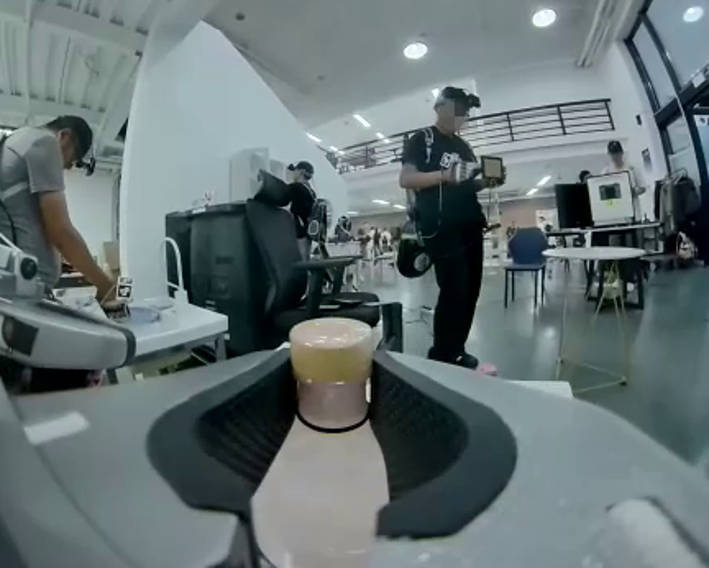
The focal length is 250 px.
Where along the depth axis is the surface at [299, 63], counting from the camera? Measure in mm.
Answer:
Somewhere near 4476 millimeters.
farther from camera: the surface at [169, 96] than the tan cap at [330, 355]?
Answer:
yes
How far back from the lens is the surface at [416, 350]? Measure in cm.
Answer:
About 173.3 centimeters from the camera.
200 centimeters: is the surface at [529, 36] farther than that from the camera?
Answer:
yes
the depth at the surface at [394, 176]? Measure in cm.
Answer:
Looks like 582.5 centimeters.
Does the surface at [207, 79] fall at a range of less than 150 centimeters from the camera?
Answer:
no
